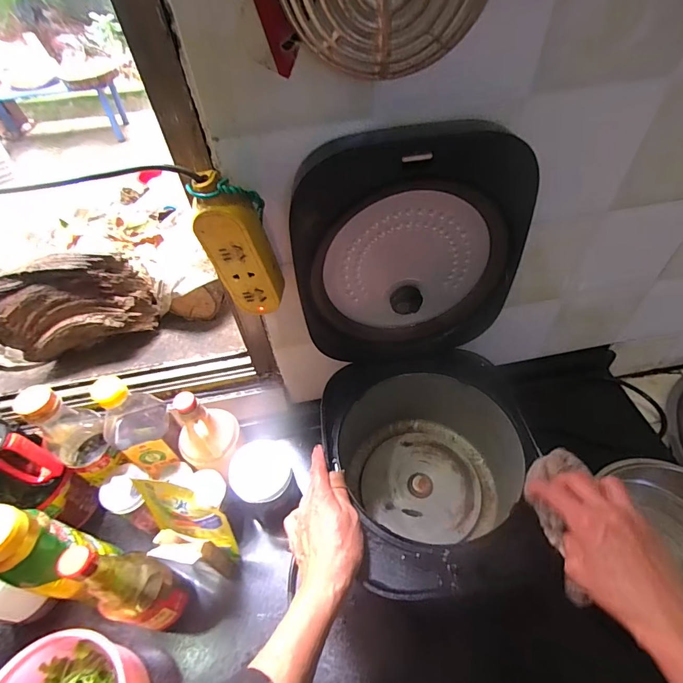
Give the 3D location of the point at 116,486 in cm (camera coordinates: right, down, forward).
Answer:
(-30.8, 19.9, 55.4)

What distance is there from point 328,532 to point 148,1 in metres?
0.471

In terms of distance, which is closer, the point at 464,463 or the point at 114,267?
the point at 464,463

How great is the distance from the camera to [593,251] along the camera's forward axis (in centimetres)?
55.5

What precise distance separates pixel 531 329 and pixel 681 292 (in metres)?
0.255

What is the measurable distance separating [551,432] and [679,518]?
0.250 meters

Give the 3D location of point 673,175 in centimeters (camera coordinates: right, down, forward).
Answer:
(39.2, -19.6, 47.9)

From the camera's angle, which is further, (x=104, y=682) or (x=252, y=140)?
(x=104, y=682)

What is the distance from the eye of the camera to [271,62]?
0.326 metres

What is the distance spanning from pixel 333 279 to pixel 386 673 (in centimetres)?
47.7

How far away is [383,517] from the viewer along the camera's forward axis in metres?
0.564

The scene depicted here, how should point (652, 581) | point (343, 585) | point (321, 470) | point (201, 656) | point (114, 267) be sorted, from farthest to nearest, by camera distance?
point (114, 267) > point (201, 656) > point (321, 470) > point (343, 585) > point (652, 581)

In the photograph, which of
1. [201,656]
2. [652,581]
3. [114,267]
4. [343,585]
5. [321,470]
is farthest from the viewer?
[114,267]

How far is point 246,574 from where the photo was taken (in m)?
0.578

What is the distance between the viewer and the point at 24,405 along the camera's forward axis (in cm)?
47.8

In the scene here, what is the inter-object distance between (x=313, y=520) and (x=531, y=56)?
1.592 feet

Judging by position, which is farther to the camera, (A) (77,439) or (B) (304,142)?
(A) (77,439)

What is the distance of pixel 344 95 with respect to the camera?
0.353 meters

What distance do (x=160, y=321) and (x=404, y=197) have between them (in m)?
0.540

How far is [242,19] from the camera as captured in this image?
0.302 meters

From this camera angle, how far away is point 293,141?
37.4 cm

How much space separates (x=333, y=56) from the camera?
1.000 ft

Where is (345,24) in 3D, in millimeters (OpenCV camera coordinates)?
(3, -219, 280)
